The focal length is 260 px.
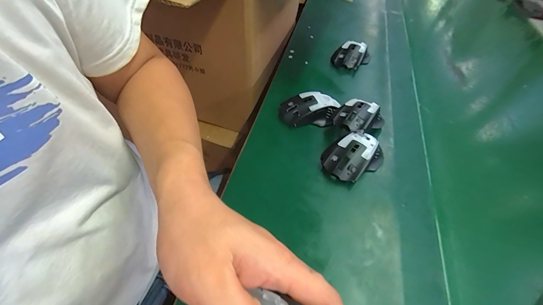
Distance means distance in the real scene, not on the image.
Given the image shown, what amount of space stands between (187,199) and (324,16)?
778 mm

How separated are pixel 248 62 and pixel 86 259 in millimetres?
442

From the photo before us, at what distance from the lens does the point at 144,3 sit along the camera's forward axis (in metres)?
0.293

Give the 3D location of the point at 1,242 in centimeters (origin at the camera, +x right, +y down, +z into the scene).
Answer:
(-20.4, 6.9, 19.8)

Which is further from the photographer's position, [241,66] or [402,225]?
[241,66]

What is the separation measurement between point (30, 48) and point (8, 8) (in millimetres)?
24

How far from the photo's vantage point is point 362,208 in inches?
14.55

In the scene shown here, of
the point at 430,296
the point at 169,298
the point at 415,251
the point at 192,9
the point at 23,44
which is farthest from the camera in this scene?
the point at 192,9

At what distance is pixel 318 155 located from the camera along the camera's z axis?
17.13 inches

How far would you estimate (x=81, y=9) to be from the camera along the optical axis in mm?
222

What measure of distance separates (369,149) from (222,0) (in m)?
0.375

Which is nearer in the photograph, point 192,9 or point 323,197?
point 323,197

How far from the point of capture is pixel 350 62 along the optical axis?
0.576 metres

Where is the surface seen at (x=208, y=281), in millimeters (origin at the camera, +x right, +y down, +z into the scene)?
(-36, 75, 152)

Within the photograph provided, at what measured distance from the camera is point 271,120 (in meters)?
0.510

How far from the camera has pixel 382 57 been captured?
643 mm

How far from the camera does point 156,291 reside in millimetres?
374

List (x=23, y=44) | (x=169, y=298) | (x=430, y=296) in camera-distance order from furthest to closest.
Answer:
(x=169, y=298) → (x=430, y=296) → (x=23, y=44)

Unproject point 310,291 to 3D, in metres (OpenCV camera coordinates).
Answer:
(0.024, 0.087, 0.163)

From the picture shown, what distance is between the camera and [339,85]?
1.855 ft

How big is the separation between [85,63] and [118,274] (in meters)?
0.223

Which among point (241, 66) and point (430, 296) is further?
point (241, 66)

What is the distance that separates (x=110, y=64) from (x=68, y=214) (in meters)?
0.154
